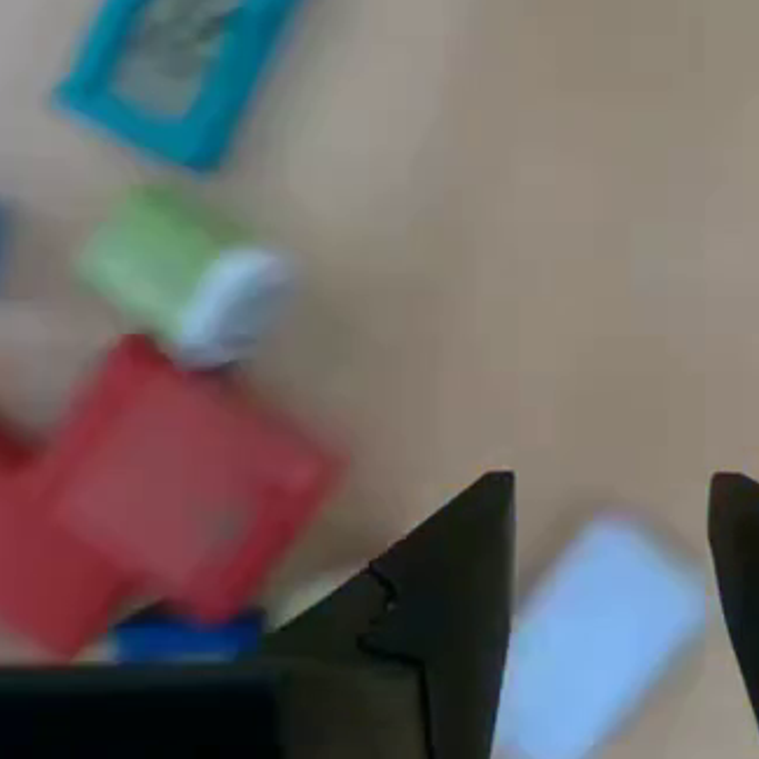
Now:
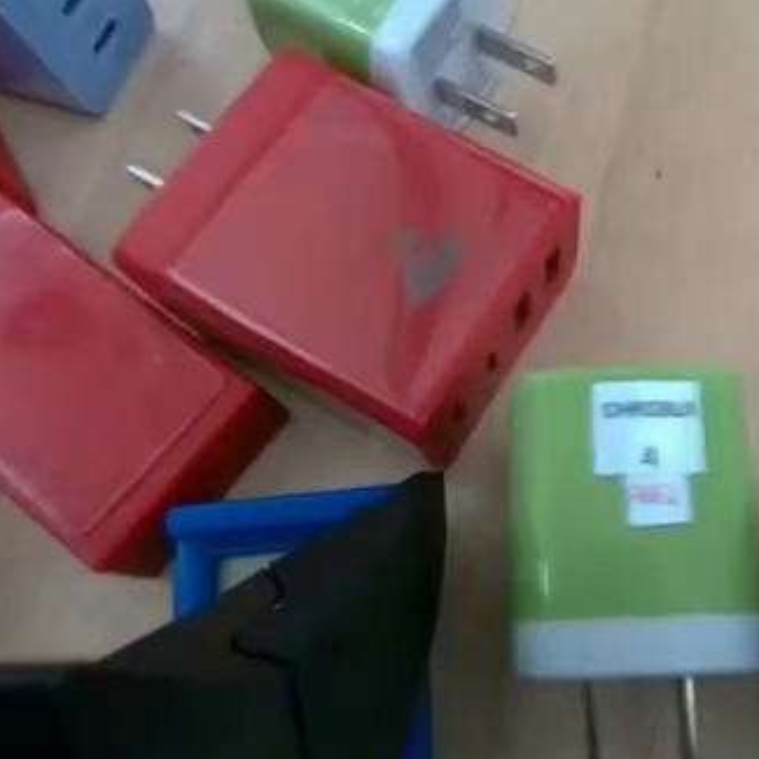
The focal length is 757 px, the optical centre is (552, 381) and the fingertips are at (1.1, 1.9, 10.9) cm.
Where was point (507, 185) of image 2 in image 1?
[281, 464]
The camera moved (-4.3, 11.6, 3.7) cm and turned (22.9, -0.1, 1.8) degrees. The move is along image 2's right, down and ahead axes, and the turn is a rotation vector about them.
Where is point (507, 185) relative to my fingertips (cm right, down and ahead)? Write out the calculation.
In image 1: (281, 464)
Lens distortion: small
Corrected for the turn = (281, 464) rotated by (-22.9, 0.1, -1.8) degrees = (253, 814)
Disparity in y = 814 − 185 = 629 px
Pixels from centre = 814 − 381 = 433 px
Depth = (focal length × move down − pixels from centre × move ahead) ÷ disparity = (757 × 11.6 − 433 × 3.7) ÷ 629 = (8781.2 − 1602.1) ÷ 629 = 7179.1 ÷ 629 = 11.4 cm
Right of the camera = (x − centre x) × depth ÷ focal length = (507 − 552) × 11.4 ÷ 757 = -0.7 cm
Down from the camera = (y − centre y) × depth ÷ focal length = (185 − 381) × 11.4 ÷ 757 = -3.0 cm
Offset = (right, down, depth) − fingertips = (-0.7, -3.0, 11.4) − (1.1, 1.9, 10.9) = (-1.8, -4.9, 0.5) cm
Between the fingers? no
